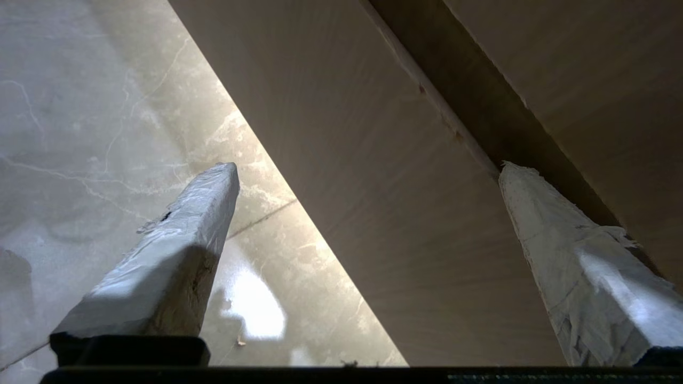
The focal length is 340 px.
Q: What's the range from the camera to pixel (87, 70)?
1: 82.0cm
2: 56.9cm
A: 2
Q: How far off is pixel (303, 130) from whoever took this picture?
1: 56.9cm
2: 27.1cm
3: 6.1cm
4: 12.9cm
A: 2
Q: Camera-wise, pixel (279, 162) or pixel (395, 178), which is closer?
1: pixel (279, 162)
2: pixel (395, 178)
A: 2
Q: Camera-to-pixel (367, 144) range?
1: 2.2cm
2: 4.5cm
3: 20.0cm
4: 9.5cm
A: 3
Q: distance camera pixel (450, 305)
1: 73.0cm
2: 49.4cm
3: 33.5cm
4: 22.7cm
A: 4
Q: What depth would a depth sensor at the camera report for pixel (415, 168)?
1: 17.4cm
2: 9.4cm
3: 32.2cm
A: 1
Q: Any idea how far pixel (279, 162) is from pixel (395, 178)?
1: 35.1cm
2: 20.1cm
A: 2
